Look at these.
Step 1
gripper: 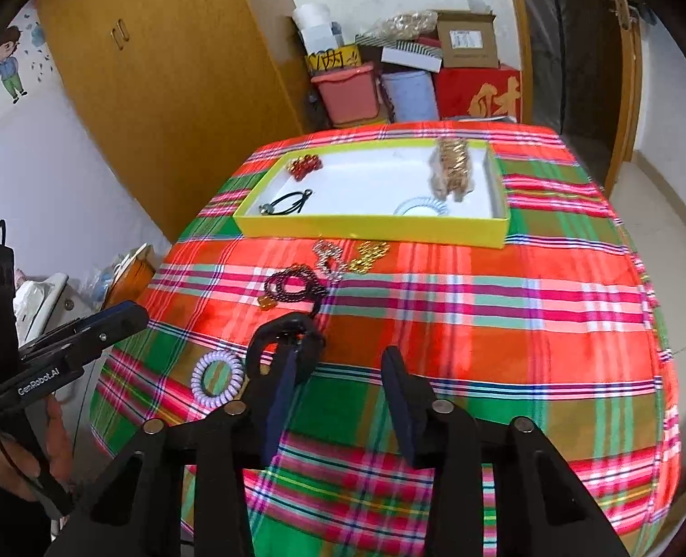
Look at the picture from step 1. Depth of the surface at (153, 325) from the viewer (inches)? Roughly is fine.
around 11 in
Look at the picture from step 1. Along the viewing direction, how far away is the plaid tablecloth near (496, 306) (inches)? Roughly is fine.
around 7 in
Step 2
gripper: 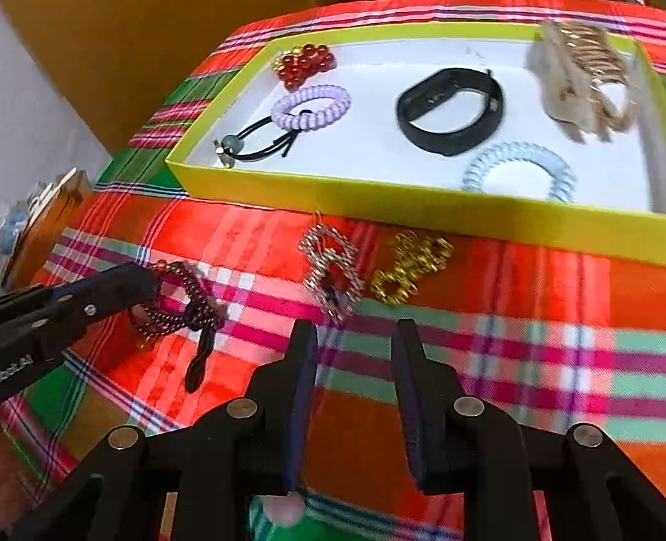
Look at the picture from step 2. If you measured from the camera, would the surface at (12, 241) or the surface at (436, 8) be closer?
the surface at (436, 8)
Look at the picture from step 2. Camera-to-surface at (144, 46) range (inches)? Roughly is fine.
around 28 in
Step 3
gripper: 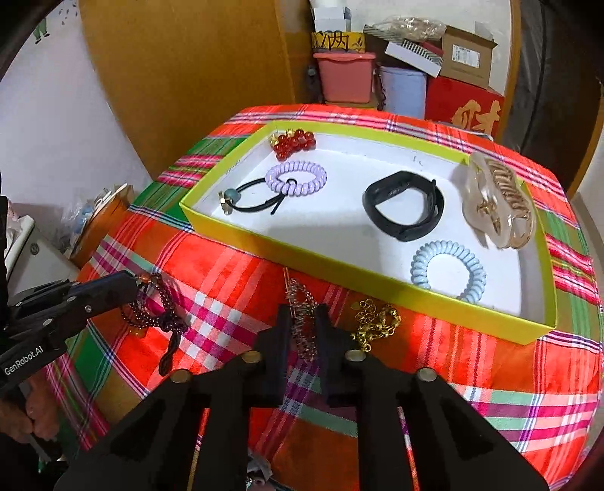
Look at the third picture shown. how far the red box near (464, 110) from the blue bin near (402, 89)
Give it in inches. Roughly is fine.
around 13 in
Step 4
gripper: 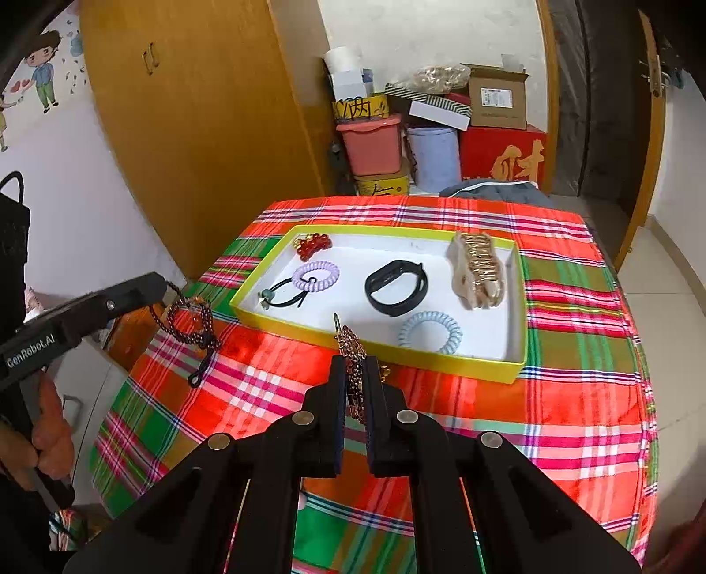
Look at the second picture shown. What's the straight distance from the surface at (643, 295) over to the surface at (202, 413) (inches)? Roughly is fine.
around 8 in
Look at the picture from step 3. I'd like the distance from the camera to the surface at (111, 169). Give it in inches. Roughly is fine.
around 30 in
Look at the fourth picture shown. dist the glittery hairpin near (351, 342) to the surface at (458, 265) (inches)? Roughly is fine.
around 7 in
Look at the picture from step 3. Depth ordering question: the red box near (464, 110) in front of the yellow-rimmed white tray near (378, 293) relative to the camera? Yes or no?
no
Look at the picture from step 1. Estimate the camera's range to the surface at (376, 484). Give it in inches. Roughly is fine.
around 5 in
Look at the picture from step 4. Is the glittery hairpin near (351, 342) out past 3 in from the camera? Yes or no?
yes
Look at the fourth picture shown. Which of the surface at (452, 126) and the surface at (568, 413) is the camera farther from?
the surface at (452, 126)
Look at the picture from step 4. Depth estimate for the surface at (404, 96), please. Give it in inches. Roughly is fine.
around 29 in
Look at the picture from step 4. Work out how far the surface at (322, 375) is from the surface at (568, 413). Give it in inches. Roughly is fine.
around 8 in
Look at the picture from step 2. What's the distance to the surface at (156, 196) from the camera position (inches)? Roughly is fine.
around 10 in
